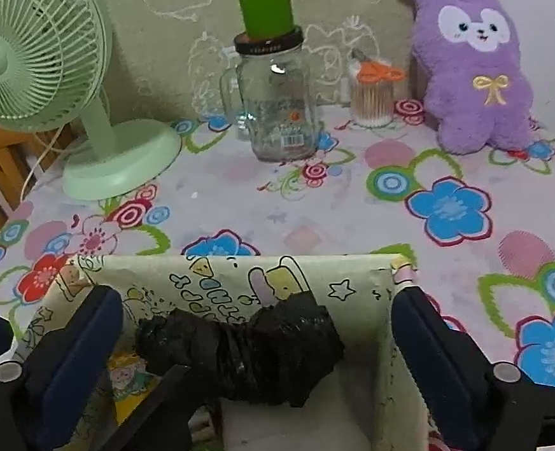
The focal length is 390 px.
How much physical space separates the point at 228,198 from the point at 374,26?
0.964ft

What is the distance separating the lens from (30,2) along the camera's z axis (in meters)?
0.245

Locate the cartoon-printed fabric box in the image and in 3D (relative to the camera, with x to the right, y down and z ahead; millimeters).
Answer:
(400, 394), at (52, 72, 149)

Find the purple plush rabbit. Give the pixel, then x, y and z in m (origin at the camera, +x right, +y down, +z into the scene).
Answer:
(476, 69), at (0.214, -0.159, 0.353)

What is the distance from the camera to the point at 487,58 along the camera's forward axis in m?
0.348

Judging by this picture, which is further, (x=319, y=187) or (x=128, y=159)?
(x=128, y=159)

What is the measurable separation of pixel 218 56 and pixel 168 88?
0.092m

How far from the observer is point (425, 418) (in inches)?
4.82

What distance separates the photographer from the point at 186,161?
0.468m

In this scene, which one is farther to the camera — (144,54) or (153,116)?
(153,116)

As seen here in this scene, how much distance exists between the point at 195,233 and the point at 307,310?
0.205 metres

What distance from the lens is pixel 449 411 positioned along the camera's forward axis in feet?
0.255

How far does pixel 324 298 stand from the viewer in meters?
0.199

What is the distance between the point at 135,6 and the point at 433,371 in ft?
1.777

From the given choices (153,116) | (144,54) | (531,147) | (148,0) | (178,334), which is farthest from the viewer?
(153,116)

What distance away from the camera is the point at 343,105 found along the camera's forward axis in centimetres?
51.6

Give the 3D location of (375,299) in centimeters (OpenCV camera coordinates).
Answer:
(5.1, 4.0, 19.9)

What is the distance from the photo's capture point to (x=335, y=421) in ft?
0.594

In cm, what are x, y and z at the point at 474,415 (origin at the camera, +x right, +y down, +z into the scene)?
(4.2, 4.1, 6.9)
